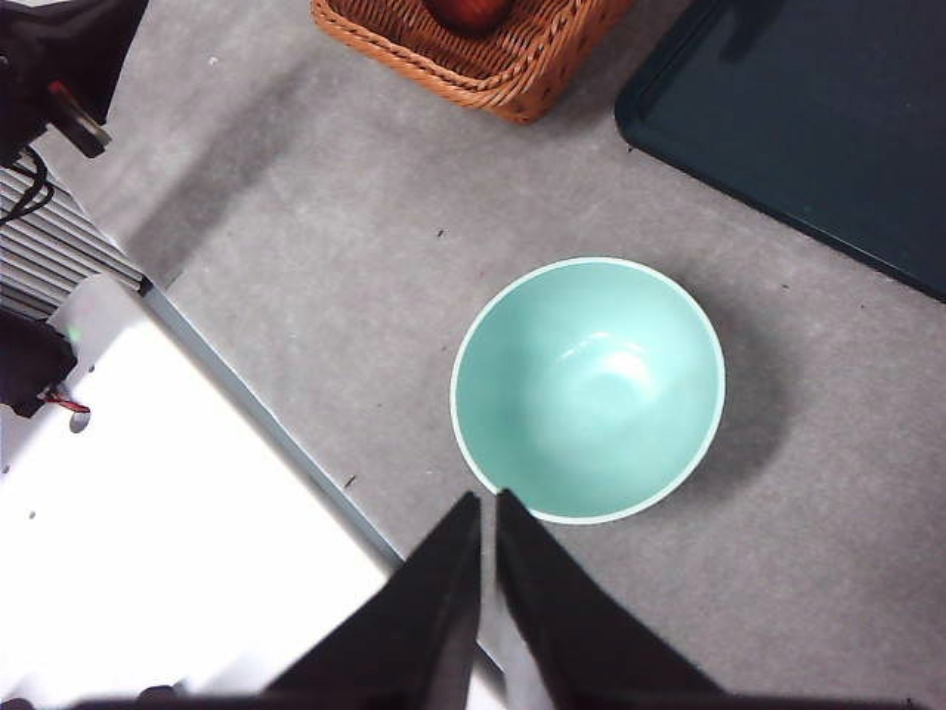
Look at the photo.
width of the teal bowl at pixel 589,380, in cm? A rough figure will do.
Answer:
11
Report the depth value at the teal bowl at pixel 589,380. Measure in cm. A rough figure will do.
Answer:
34
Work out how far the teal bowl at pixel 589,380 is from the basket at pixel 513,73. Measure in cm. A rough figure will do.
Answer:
17
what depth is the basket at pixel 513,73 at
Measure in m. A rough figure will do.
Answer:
0.35
